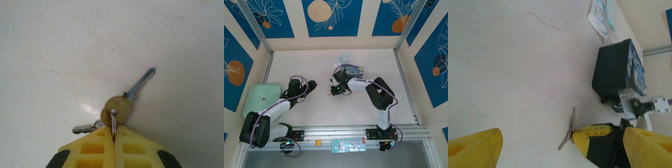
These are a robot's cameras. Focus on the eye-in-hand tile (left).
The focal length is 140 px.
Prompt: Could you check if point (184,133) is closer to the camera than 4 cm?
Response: no

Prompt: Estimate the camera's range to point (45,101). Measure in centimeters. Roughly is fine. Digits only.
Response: 12

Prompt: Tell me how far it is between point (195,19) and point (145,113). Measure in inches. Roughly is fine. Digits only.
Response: 2

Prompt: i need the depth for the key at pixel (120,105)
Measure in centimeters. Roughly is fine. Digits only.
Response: 9

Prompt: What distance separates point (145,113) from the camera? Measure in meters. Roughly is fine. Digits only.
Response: 0.09

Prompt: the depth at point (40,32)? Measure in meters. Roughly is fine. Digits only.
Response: 0.12

